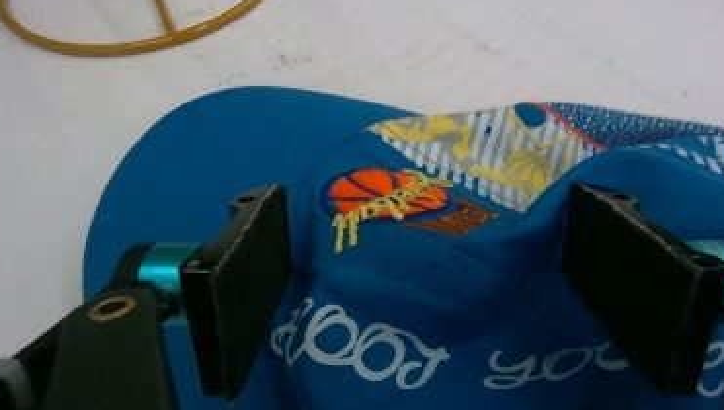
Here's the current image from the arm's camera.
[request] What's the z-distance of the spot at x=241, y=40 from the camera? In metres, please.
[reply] Relative to the camera, the spot at x=241, y=40 sits at a depth of 0.224 metres.
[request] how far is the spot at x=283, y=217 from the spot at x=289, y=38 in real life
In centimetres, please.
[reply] Straight-line distance, the spot at x=289, y=38 to the spot at x=283, y=217: 15.7 centimetres.
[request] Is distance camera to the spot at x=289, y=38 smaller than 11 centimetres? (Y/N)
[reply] N
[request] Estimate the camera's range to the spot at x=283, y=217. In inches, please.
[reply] The depth of the spot at x=283, y=217 is 3.9 inches.
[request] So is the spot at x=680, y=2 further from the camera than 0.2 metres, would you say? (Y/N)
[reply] Y
